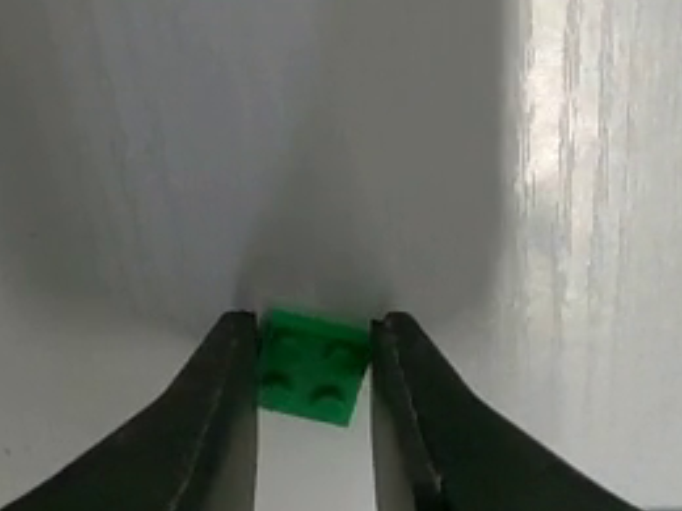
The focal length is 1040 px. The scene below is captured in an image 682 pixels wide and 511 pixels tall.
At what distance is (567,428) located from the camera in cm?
15.0

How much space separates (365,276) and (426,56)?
0.104 ft

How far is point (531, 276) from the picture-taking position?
0.450 ft

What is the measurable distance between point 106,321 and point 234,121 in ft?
0.12

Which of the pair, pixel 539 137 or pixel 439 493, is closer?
pixel 439 493

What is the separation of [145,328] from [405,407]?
5.0 centimetres

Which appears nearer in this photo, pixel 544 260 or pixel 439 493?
pixel 439 493

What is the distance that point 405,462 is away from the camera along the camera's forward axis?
94 mm

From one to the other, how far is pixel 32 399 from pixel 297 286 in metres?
0.04

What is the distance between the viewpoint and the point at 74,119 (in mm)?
128

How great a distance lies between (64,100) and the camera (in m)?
0.13

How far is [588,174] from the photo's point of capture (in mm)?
129

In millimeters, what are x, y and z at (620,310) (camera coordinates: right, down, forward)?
(37, 7, 139)

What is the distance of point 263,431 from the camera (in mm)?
153

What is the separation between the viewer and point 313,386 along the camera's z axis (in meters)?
0.14

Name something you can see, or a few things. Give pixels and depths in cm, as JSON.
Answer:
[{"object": "small green brick", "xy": [316, 365], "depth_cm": 14.3}]

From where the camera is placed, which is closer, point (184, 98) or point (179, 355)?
point (184, 98)

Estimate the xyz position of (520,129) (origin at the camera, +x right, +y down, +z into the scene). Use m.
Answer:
(0.022, -0.016, 0.126)
